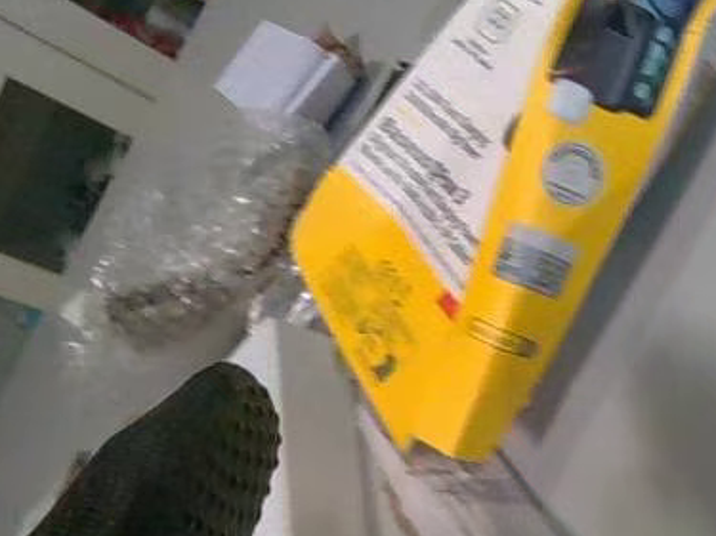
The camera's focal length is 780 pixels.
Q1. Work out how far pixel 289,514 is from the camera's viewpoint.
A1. Roughly 23.0 cm.

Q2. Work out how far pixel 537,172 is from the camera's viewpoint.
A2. Roughly 17.5 cm.

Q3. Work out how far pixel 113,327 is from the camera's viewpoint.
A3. Roughly 31.6 cm.

